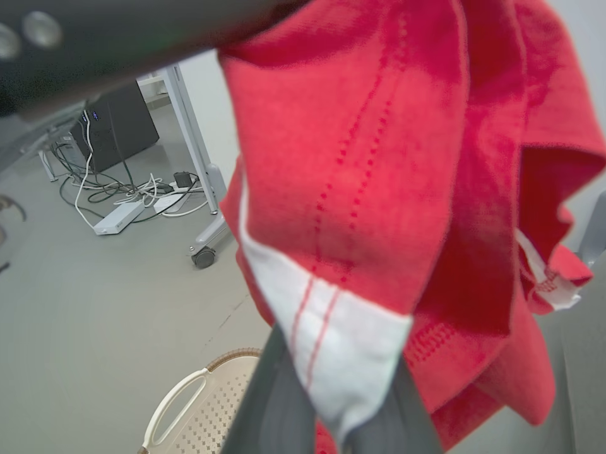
Checking: how far is the surface at (82,261) from my camera right now?
[a] 2 feet
[b] 4 feet
[b]
Compared with the surface at (151,212), is the surface at (216,295) farther from the camera?
[a] Yes
[b] No
[b]
Can you tell me whether the surface at (132,110) or the surface at (39,205) is closer to the camera?
[a] the surface at (39,205)
[b] the surface at (132,110)
[a]
